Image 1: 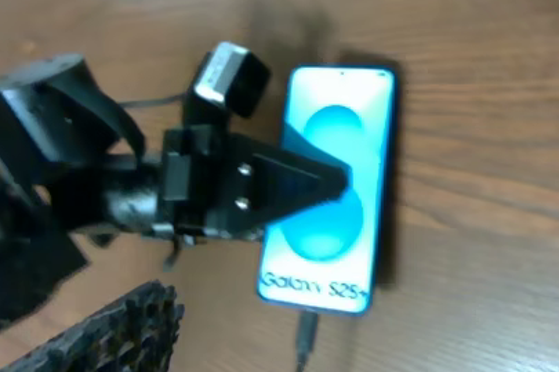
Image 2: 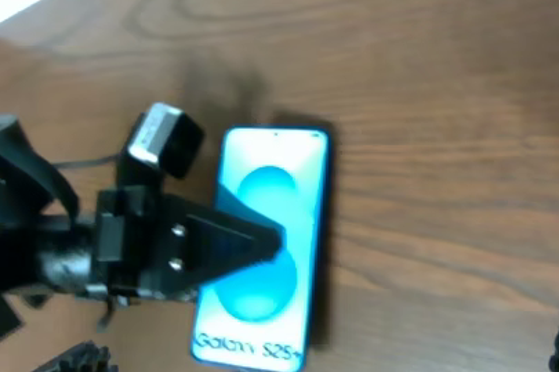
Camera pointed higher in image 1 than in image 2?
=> no
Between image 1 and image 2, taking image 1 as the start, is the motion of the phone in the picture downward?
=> yes
